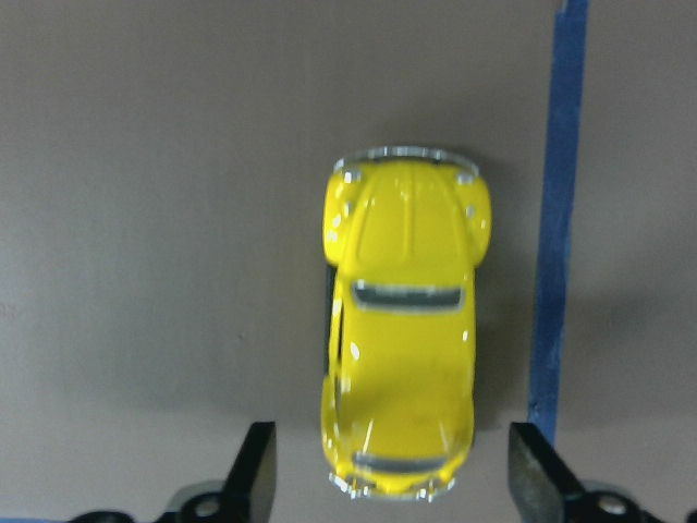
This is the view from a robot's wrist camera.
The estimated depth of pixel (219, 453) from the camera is 7.4 inches.
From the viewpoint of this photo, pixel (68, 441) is 7.4 inches away.
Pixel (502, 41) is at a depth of 6.4 inches.
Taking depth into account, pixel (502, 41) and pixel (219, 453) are 6.9 inches apart.
